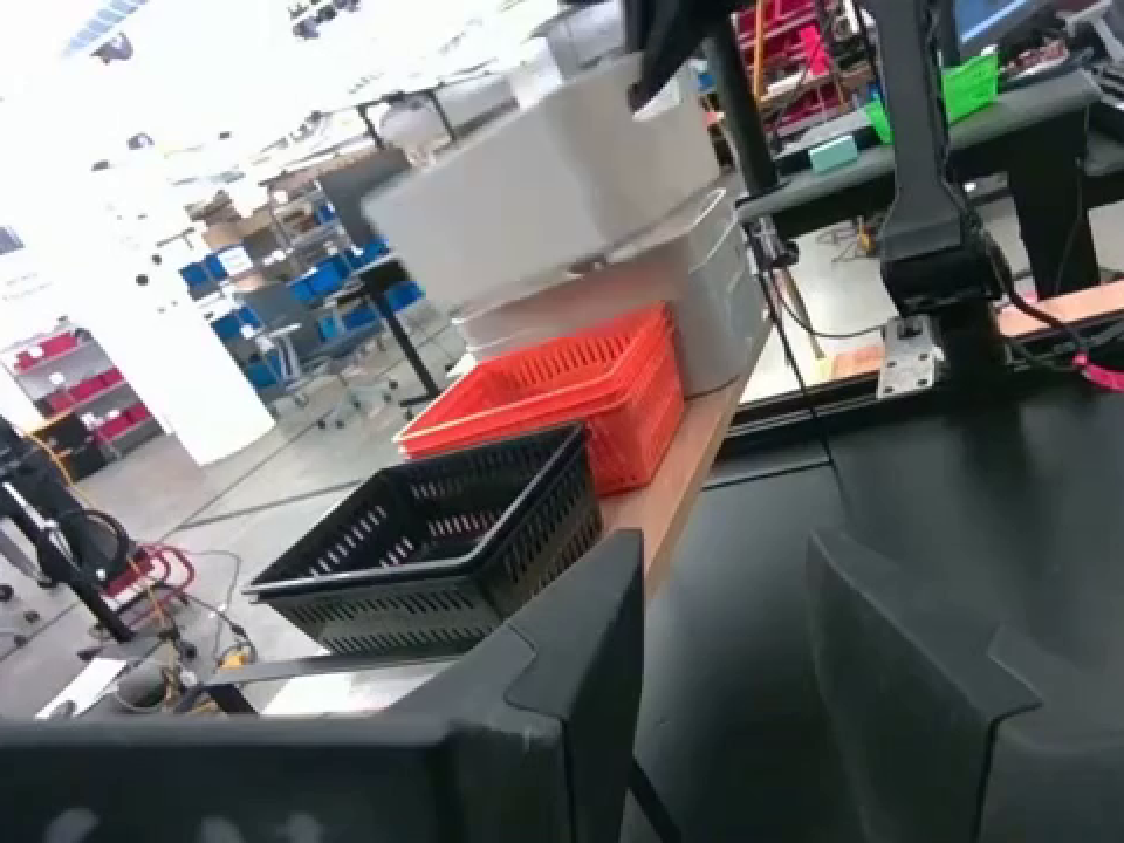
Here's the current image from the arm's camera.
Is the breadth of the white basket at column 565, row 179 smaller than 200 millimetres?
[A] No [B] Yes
[B] Yes
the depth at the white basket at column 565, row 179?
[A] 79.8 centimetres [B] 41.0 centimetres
[B] 41.0 centimetres
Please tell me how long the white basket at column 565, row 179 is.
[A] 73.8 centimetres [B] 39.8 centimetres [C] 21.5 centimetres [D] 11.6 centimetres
[C] 21.5 centimetres
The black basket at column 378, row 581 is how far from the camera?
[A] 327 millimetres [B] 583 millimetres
[A] 327 millimetres
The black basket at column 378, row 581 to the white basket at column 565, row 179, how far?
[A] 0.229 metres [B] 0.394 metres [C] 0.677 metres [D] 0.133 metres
[A] 0.229 metres
